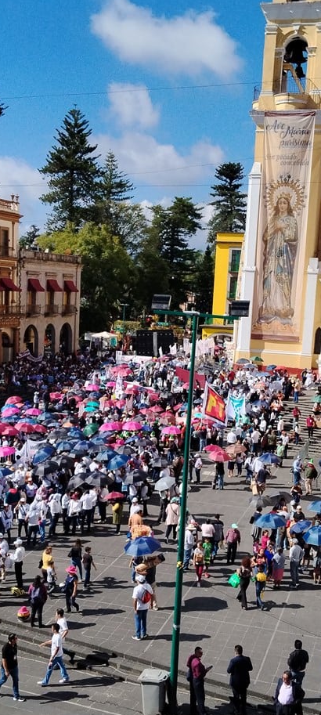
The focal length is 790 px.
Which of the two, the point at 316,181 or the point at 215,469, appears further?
the point at 316,181

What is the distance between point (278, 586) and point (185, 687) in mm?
5101

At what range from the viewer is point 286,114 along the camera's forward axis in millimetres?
45042

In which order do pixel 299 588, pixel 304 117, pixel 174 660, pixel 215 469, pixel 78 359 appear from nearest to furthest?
1. pixel 174 660
2. pixel 299 588
3. pixel 215 469
4. pixel 304 117
5. pixel 78 359

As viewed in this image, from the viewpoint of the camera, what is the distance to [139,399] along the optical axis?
33.9 m

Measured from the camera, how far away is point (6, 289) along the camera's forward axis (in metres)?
54.0

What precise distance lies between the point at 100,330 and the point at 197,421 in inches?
1645

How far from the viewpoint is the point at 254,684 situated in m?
13.1

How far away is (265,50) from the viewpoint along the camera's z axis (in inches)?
1859

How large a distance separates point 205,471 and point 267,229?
21332mm

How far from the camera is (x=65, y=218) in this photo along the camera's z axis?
8014 cm

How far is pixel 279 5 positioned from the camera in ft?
155

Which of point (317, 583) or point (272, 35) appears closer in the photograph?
point (317, 583)

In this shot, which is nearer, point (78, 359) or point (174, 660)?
point (174, 660)

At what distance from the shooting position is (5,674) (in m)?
12.2

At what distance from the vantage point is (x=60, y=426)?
28.1m

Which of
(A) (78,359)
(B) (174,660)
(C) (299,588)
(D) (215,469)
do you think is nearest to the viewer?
(B) (174,660)

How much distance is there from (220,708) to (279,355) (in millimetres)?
34203

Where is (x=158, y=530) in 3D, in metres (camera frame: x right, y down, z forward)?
(-0.05, 4.68, 21.25)

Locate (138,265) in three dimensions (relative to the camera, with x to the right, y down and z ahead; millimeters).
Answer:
(-2208, -9083, 79123)

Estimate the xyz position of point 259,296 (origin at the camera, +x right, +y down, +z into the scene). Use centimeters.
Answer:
(573, -351, 4635)

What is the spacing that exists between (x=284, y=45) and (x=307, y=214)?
408 inches

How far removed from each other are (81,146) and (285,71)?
115 feet
